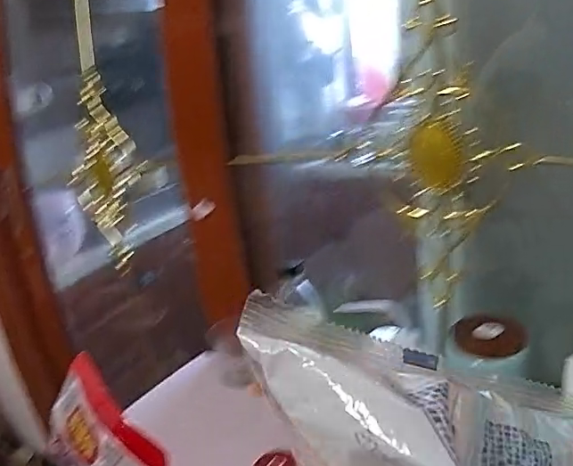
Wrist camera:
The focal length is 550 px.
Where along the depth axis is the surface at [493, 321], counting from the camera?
59.0 cm
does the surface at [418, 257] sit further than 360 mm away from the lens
yes
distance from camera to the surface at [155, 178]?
94.8 cm
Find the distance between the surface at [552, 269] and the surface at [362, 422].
56.3 cm
